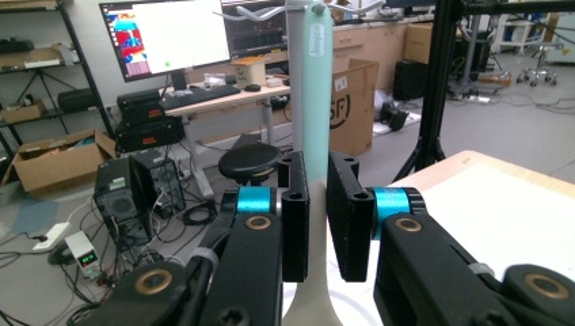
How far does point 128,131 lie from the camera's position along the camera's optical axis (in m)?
2.530

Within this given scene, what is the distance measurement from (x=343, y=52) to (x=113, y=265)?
269.8cm

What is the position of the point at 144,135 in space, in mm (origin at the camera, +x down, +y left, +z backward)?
(-247, 1264, -2586)

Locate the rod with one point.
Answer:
[315, 88]

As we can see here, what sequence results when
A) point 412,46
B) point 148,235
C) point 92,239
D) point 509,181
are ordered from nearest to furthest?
point 509,181 < point 148,235 < point 92,239 < point 412,46

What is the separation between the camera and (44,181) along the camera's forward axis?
2.106 meters

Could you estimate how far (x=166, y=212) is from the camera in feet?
5.487

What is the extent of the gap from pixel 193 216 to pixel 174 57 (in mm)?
895

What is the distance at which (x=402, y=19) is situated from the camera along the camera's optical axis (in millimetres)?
3320

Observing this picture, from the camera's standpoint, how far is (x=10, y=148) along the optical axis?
2413 millimetres

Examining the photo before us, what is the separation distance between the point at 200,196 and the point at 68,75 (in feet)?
5.791

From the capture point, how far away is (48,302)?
4.249 ft

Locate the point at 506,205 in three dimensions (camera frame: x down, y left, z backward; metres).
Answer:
(0.093, -0.477, -0.636)

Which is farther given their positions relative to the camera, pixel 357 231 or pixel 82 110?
pixel 82 110

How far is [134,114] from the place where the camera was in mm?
2547

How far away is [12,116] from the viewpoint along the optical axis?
2341mm

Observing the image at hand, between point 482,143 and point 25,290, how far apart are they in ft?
9.884

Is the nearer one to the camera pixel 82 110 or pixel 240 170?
pixel 240 170
